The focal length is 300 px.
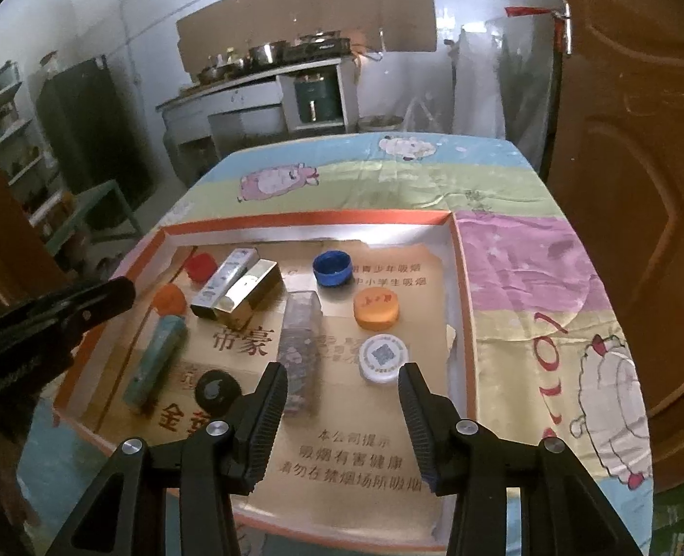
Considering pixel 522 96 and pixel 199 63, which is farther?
pixel 199 63

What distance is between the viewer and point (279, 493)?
128mm

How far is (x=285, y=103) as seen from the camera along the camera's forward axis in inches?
55.70

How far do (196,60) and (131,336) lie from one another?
92.75 inches

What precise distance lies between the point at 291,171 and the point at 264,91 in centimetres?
129.9

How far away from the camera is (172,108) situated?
57.02 inches

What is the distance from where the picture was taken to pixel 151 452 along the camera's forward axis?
63mm

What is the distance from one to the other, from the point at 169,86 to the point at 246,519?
272.3 cm

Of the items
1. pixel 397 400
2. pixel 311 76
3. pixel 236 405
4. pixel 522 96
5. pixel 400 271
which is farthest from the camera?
pixel 311 76

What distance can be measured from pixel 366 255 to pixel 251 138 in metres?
1.911

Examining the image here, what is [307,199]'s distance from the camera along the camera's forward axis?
34.0 cm

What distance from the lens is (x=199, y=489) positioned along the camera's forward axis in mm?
51

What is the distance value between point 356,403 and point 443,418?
0.089m

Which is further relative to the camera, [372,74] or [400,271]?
[372,74]

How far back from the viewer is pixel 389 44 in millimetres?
1433

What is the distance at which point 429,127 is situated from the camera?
3.513 feet

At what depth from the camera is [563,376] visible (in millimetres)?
148

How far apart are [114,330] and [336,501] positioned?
0.798 feet

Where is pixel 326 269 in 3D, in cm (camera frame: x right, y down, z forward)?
(-1.2, -0.6, 23.2)

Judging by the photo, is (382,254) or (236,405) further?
(382,254)

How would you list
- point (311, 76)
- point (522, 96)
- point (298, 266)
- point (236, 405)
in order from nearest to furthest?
point (236, 405) < point (298, 266) < point (522, 96) < point (311, 76)

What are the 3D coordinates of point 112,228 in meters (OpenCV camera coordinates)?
(-1.864, -0.431, 1.903)

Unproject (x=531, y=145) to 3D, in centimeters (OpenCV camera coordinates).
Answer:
(82.5, -59.4, 103.6)
